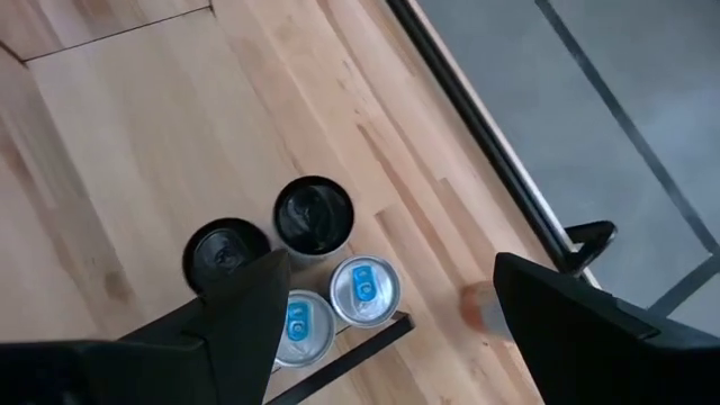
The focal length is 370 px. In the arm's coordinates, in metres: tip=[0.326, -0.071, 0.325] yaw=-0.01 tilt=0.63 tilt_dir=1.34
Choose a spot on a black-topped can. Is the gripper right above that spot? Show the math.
Black-topped can: pixel (313, 212)
Spot straight below the gripper: (346, 283)
Gap right in the picture ≈ -0.025 m
Gap up in the picture ≈ 0.047 m
Picture right, in the arm's axes = (cos(yaw), sin(yaw)) = (cos(-0.01), sin(-0.01)) = (1.000, -0.010)
Picture up, in the arm's axes = (-sin(yaw), cos(yaw)) = (0.010, 1.000)
Move = gap right × picture right + gap up × picture up = -0.025 × (1.000, -0.010) + 0.047 × (0.010, 1.000) = (-0.025, 0.047) m
Target = tip + move = (0.326, -0.071) + (-0.025, 0.047) = (0.301, -0.024) m
Length of the move = √((-0.025)² + 0.047²) = 0.053 m
Lined up (within 0.02 m)? 0.053 ≥ 0.02, so no
